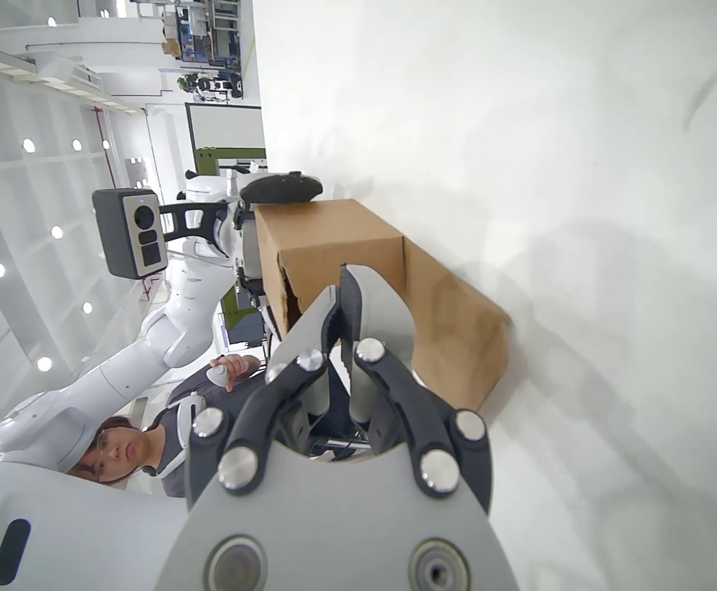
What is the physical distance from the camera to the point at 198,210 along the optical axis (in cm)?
26.7

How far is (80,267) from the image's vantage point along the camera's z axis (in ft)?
15.61

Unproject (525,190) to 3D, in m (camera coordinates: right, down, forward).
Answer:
(0.061, -0.032, 0.088)

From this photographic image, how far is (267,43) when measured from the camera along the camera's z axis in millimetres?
407

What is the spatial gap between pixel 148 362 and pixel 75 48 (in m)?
6.74

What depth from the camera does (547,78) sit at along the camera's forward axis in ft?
0.24

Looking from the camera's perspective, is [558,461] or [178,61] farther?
[178,61]

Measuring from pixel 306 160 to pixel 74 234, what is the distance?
673.8cm

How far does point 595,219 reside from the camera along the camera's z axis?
0.07m

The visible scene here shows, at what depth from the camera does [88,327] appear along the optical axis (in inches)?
185.98

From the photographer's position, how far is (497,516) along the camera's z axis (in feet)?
0.41

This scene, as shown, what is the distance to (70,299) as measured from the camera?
14.491ft

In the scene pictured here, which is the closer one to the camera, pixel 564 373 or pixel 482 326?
pixel 564 373

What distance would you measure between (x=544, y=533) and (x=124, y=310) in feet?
24.86

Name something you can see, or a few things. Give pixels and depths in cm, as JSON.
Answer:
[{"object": "carton", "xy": [347, 235], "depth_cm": 15.8}]

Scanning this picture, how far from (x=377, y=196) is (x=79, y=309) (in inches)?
259.99

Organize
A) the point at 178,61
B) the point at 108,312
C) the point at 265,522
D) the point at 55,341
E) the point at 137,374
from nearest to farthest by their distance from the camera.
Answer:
the point at 265,522 < the point at 137,374 < the point at 55,341 < the point at 178,61 < the point at 108,312

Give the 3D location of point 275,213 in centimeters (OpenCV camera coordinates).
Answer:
(-5.1, -4.8, 18.5)
